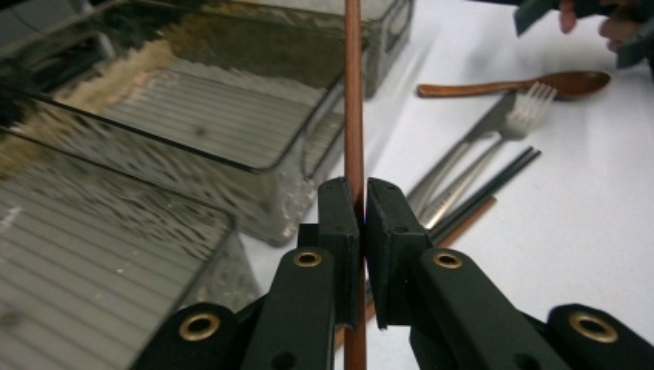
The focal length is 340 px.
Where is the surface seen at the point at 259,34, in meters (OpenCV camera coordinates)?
(-0.058, -0.131, 0.292)

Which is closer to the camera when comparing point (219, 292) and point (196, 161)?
point (219, 292)

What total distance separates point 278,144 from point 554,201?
22.1 centimetres

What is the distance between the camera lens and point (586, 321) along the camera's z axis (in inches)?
2.16

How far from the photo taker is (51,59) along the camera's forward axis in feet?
0.937

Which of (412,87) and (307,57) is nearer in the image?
(307,57)

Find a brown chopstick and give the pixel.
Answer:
(353, 93)

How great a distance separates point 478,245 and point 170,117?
0.948 feet

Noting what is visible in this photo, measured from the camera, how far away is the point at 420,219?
0.232 m

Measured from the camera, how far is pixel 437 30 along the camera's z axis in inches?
16.71

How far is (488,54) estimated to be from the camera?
384 millimetres

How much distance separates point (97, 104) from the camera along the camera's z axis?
32.7cm

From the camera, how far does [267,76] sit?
0.324 meters

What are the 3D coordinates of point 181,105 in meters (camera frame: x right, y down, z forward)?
(-0.144, -0.079, 0.332)

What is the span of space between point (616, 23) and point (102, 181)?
41.0cm

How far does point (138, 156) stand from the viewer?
0.689 ft

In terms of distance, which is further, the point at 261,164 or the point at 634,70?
the point at 634,70
